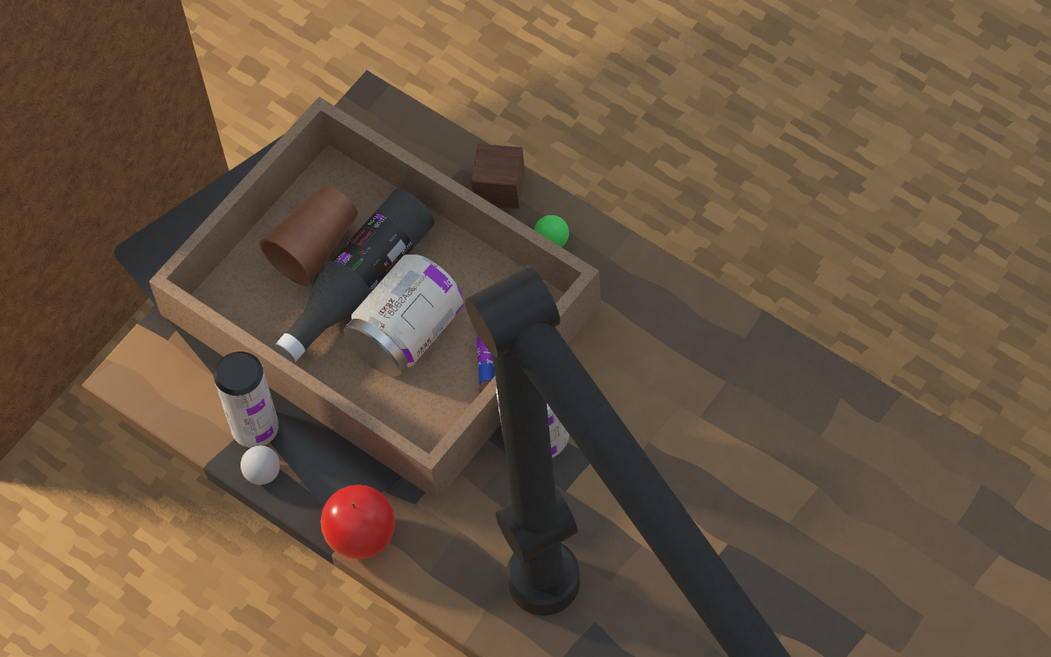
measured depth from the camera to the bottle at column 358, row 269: 10.2 ft.
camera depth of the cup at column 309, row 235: 10.2 ft.
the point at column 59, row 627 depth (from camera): 12.0 ft.
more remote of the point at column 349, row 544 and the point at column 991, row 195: The point at column 991, row 195.
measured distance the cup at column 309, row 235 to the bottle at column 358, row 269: 0.2 ft.
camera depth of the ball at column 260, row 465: 9.9 ft.
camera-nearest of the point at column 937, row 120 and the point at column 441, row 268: The point at column 441, row 268.
